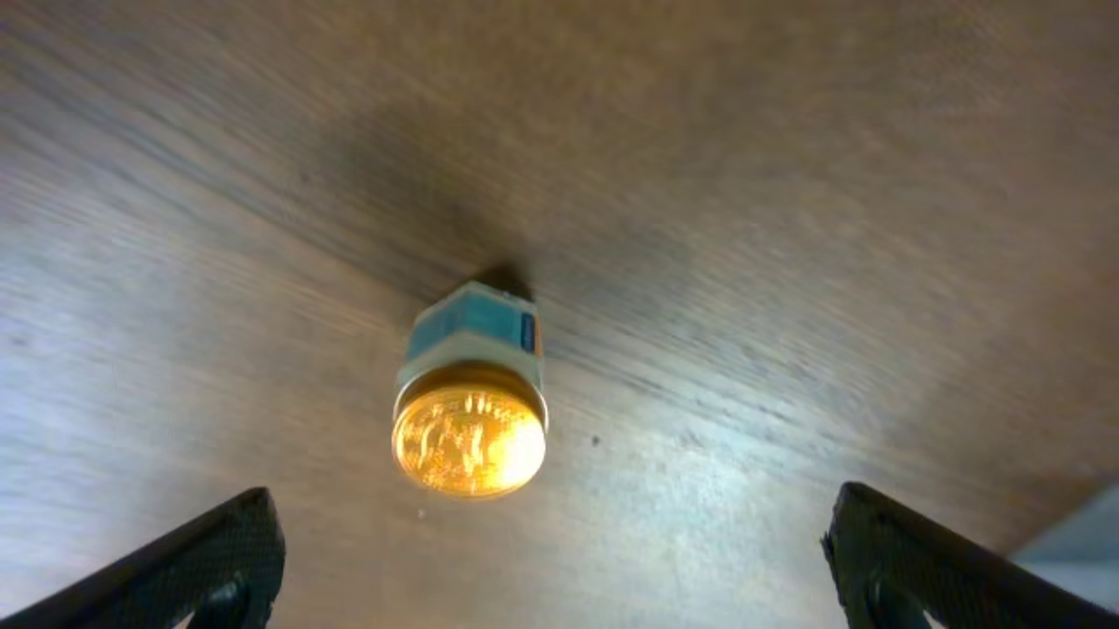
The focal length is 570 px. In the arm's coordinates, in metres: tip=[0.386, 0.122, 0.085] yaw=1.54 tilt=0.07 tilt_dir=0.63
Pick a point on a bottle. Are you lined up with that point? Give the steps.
Bottle: pixel (472, 411)
Where the gripper would land: (546, 272)
Offset right in the image ≈ -0.020 m
Offset up in the image ≈ -0.016 m
Image right, in the arm's axes = (cos(yaw), sin(yaw)) = (cos(1.54), sin(1.54)) = (0.031, 1.000)
Image up, in the arm's axes = (-sin(yaw), cos(yaw)) = (-1.000, 0.031)
Move = offset right · image right + offset up · image up = -0.020 · (0.031, 1.000) + (-0.016) · (-1.000, 0.031) = (0.015, -0.020) m
Goal = tip + move = (0.386, 0.122) + (0.015, -0.020) = (0.401, 0.102) m
Length of the move = √(0.015² + (-0.020)²) = 0.025 m
Lined up (within 0.02 m)? 0.025 ≥ 0.02, so no
